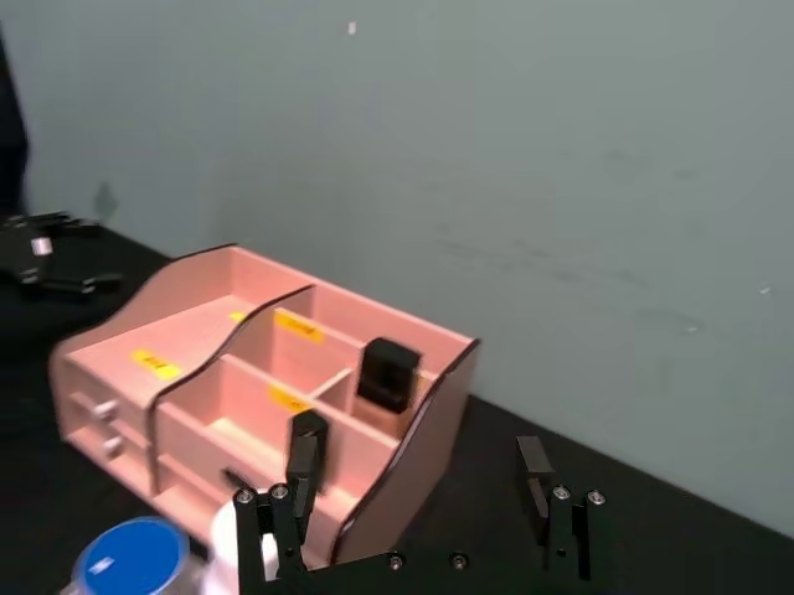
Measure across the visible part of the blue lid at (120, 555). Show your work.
Actual size ≈ 5.7 cm
Endpoints: (80, 555), (187, 555)
Size in the image = 187 − 80 = 107 px
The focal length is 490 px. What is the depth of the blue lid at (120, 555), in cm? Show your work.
Depth = focal length × actual size ÷ size in the image = 490 × 5.7 ÷ 107 = 26.1 cm
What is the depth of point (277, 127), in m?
0.61
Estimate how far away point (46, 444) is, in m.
0.40
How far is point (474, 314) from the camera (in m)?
0.56
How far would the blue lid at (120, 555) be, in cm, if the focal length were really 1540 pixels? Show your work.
Depth = focal length × actual size ÷ size in the image = 1540 × 5.7 ÷ 107 = 82.0 cm
